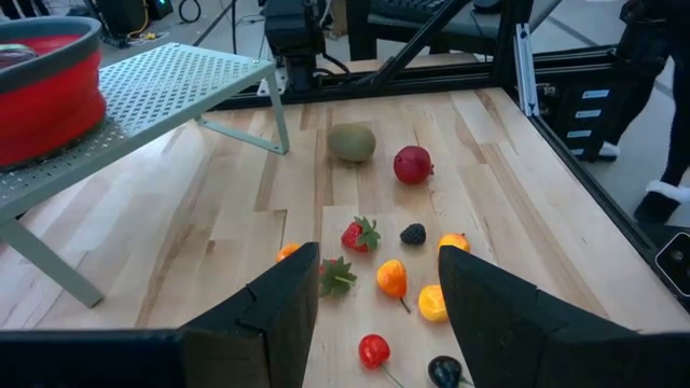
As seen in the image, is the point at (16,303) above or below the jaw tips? below
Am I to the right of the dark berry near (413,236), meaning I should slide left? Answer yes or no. no
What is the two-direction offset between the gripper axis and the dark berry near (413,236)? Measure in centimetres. 5.7cm right / 10.7cm down
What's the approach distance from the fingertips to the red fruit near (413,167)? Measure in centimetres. 31.4cm
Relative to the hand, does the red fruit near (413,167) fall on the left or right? right
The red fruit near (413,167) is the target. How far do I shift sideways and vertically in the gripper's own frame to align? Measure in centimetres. 6.8cm right / 5.5cm down
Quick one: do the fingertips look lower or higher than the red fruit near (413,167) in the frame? lower
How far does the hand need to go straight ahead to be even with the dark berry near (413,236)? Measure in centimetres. 23.2cm
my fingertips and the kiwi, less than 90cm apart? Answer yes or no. yes
